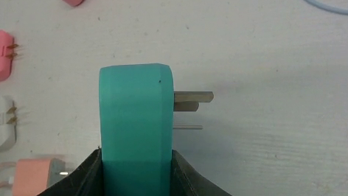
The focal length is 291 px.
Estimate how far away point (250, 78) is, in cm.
24.3
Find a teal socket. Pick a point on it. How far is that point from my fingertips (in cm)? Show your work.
Where the fingertips would meet: at (137, 157), depth ~ 14.9 cm
Teal socket: at (134, 162), depth ~ 12.1 cm
Forward = object depth - fingertip depth = 12.1 - 14.9 = -2.8 cm
Right of the fingertips ~ -0.1 cm
Down from the fingertips ~ -0.1 cm
Straight-line distance = sqrt(forward**2 + right**2 + down**2) = sqrt((-2.8)**2 + (-0.1)**2 + (-0.1)**2) = 2.8 cm
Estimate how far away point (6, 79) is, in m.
0.371
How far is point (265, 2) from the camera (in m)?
0.250
